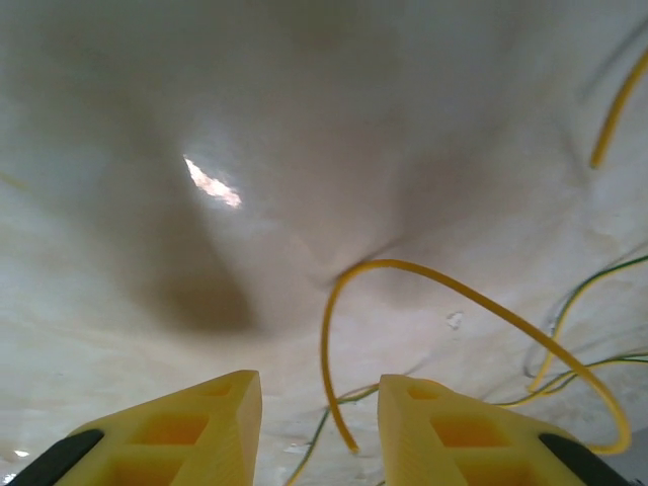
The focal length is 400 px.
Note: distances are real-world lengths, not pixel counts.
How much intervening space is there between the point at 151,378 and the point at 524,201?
101 mm

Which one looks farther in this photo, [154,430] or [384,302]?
[384,302]

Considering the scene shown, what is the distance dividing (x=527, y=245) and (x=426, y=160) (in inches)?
1.91

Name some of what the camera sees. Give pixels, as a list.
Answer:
- yellow cable [430, 273]

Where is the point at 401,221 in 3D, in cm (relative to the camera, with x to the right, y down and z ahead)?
(1.8, -0.5, 8.4)

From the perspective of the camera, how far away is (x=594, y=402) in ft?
0.888

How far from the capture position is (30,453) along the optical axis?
115 millimetres

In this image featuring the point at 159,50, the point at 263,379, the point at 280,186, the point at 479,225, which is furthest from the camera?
the point at 263,379

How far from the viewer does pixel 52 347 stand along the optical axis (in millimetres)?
84

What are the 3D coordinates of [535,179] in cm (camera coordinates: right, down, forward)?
(4.7, -1.4, 8.5)

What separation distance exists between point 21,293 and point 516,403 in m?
0.228

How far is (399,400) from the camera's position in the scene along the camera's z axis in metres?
0.076

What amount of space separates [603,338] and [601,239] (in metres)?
0.091

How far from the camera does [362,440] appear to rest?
19.1 cm

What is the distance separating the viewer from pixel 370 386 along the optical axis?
144 mm

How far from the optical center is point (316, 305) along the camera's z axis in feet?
0.321

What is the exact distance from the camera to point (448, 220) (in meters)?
0.088
